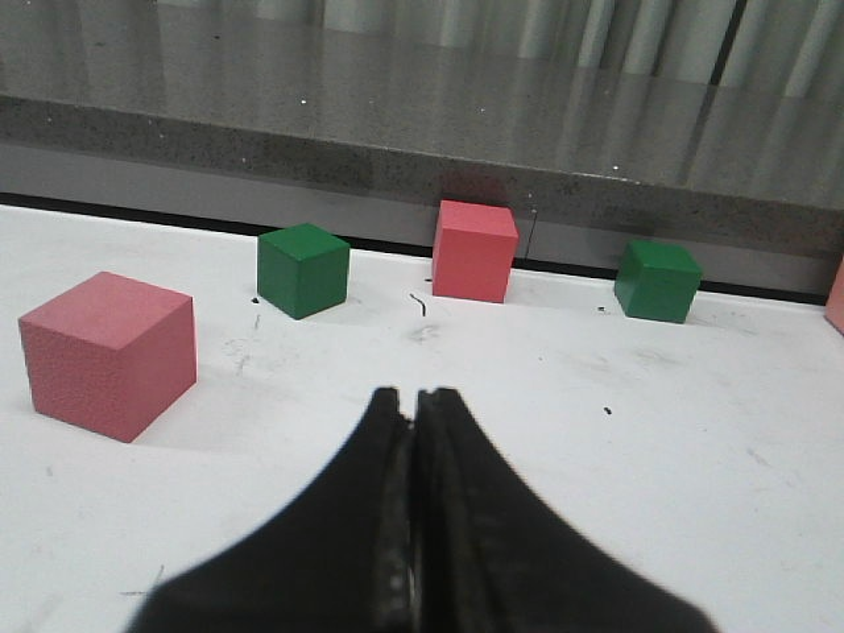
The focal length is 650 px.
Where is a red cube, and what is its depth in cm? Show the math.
Pixel: (110, 346)
Edges: (20, 328), (195, 380)
Size in pixels = √((195 − 20)² + (380 − 328)²) = 183 px
Physical size ≈ 9.4 cm
Depth = focal length × physical size / size in pixels = 650 × 9.4 / 183 = 33.4 cm
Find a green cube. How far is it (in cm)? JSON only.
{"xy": [303, 263], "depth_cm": 44.6}
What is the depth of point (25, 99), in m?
0.525
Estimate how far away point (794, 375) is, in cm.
48.9
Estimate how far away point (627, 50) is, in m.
1.128
